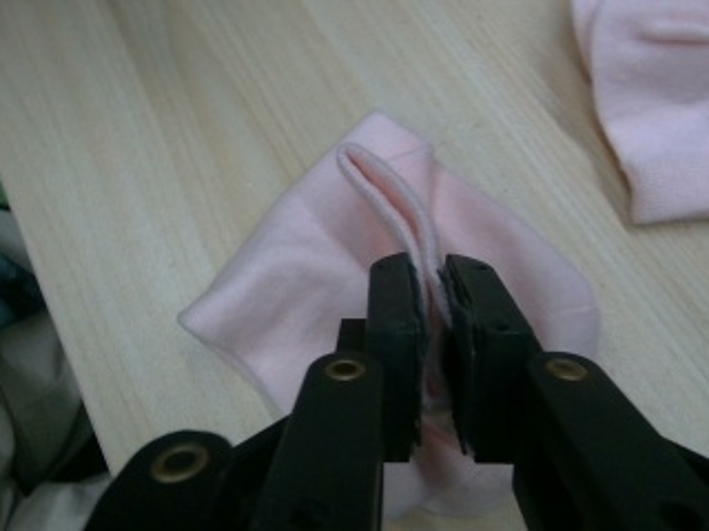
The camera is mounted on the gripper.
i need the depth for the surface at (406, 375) 7.6 centimetres
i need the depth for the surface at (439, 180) 12.2 centimetres
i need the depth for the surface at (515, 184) 13.7 centimetres
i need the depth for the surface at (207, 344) 12.1 centimetres
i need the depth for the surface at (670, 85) 12.5 centimetres
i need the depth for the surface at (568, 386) 6.4 centimetres
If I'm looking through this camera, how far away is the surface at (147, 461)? 5.8 centimetres
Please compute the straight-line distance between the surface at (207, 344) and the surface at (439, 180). 7.1 centimetres
